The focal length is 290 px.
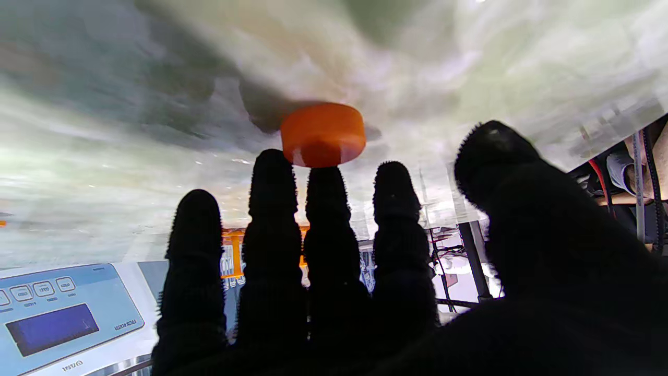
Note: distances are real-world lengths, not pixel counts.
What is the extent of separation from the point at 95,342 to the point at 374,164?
737 millimetres

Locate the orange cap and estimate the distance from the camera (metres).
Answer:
(323, 133), 0.101 metres

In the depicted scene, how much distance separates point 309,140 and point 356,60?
0.104 ft

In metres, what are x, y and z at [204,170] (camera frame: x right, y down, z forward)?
(-0.066, -0.010, 0.147)

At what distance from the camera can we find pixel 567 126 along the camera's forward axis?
16.3cm

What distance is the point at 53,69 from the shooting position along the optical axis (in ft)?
0.227

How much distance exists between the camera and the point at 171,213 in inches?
8.96

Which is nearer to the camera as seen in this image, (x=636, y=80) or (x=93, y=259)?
(x=636, y=80)

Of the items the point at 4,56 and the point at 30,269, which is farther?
the point at 30,269

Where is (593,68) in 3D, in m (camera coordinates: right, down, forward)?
(0.098, -0.045, 0.105)

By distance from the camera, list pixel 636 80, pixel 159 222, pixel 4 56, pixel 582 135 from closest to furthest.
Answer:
pixel 4 56
pixel 636 80
pixel 582 135
pixel 159 222

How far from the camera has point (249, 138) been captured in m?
0.120

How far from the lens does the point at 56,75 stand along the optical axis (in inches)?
2.81

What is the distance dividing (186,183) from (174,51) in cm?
10.8

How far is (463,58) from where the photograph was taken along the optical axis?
0.290ft

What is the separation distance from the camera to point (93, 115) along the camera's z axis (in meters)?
0.089

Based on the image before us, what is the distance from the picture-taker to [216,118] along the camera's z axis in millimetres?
101
